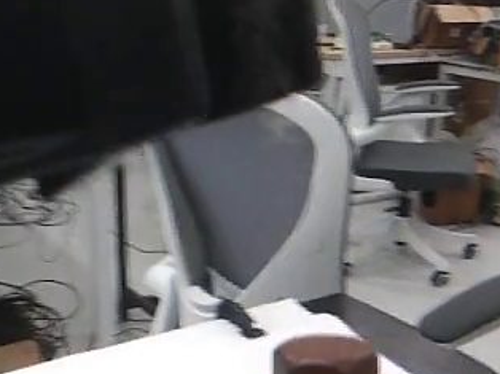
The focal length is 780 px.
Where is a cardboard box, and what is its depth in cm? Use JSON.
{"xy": [446, 24], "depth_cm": 370.3}
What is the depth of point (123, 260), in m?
2.48
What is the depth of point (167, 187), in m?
1.31
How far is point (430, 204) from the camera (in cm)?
340.3
